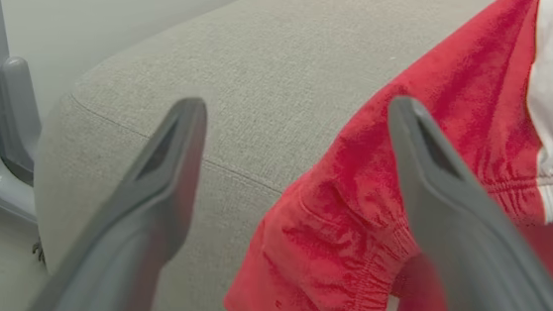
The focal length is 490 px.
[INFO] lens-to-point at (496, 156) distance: 0.19 meters
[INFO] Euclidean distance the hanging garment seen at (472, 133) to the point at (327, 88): 0.24 meters
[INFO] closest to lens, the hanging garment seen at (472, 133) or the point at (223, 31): the hanging garment seen at (472, 133)
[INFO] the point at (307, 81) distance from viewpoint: 0.45 meters
